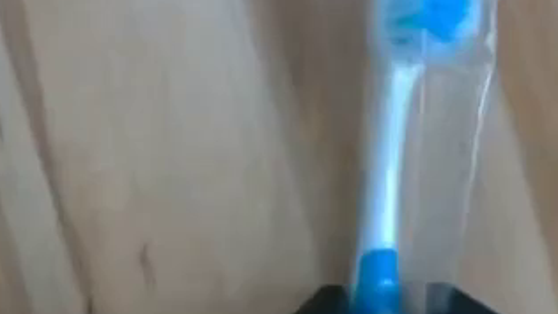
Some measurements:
(1) How far from the camera would you say the blue toothbrush at pixel (394, 153) is, in cm?
Solution: 10.5
(2) depth of the spot at pixel (512, 86)
Use cm.
Solution: 11.0
(3) Range to the spot at pixel (376, 96), in cm?
Solution: 10.9
(4) How far does the camera sit from the spot at pixel (496, 7), in cm?
Solution: 11.1
(5) What's the distance from my viewpoint to the spot at pixel (261, 144), in cm?
Solution: 11.2
(6) Work out how far the spot at pixel (401, 0) is from the camera's viewpoint. Use cm.
Solution: 10.8
